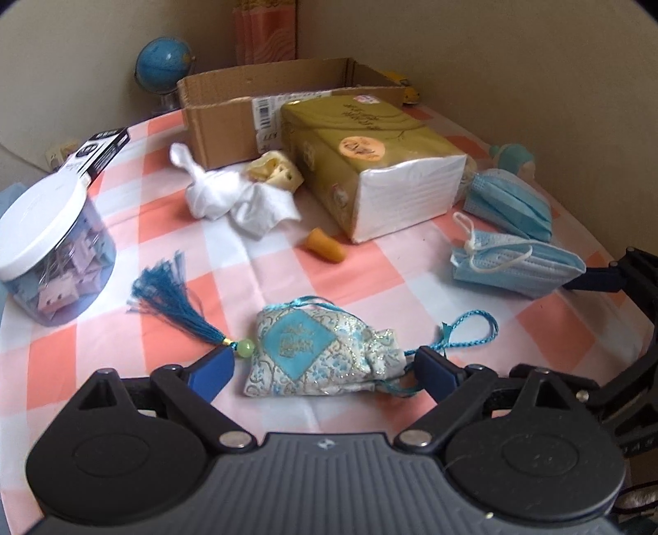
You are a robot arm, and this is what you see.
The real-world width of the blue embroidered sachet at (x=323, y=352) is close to 6.8 cm.
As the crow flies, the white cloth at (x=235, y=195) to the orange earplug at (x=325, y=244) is 7.6 cm.
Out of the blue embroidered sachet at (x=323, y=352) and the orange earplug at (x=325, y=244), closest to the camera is the blue embroidered sachet.
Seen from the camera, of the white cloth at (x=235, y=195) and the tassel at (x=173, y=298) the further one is the white cloth.
